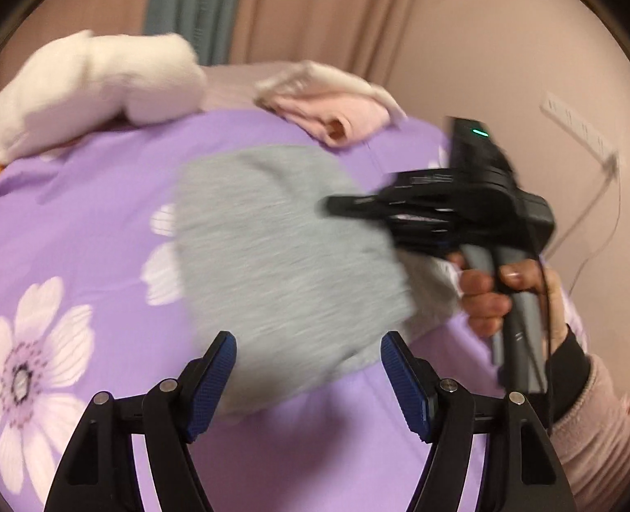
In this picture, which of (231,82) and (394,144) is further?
(231,82)

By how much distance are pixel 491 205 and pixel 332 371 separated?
176mm

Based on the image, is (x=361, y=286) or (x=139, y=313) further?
(x=361, y=286)

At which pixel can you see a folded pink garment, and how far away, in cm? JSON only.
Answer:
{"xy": [337, 115], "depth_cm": 38.9}

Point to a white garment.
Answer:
(99, 86)

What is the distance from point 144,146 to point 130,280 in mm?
232

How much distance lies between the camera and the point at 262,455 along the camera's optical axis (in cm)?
14.0

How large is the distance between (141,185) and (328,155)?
12.10 inches

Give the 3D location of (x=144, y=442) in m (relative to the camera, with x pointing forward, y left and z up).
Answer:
(0.117, 0.128, -0.136)

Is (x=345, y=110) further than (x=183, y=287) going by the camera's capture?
Yes

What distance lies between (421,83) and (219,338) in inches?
57.28

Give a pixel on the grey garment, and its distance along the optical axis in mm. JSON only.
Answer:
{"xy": [271, 251], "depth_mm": 254}

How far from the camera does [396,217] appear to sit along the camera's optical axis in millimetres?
184

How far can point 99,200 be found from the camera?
0.843ft

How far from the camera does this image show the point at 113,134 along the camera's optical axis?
0.28 metres

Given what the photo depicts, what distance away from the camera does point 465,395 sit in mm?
64

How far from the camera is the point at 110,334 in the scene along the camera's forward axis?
0.547 ft

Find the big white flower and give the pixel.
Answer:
(29, 358)

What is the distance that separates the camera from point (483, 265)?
0.485 ft

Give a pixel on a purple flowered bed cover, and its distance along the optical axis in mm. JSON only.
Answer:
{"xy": [107, 185], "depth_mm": 270}

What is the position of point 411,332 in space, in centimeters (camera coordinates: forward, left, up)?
(23.9, -10.0, -7.8)

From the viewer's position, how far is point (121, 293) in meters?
0.20
